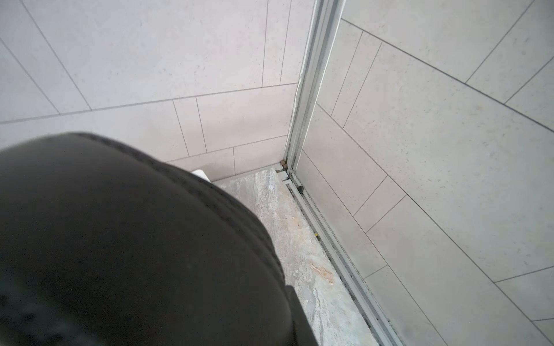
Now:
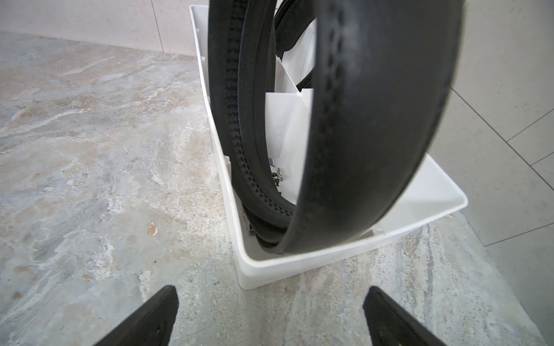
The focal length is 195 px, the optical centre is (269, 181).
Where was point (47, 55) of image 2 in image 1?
out of view
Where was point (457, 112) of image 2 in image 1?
[329, 193]
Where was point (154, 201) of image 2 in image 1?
out of view
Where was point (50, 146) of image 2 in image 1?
out of view
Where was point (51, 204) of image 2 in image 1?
out of view
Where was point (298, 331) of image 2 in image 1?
out of view
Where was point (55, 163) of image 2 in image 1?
out of view
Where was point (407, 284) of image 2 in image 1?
out of view
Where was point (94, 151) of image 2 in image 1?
out of view
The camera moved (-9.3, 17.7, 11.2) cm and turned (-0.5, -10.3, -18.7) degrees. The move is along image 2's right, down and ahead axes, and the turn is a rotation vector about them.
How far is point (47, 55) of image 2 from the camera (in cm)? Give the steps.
Match in image 1: out of view, so can't triangulate
Depth ≈ 30.1 cm
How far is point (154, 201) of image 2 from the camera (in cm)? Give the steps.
Match in image 1: out of view, so can't triangulate
Depth ≈ 19.1 cm
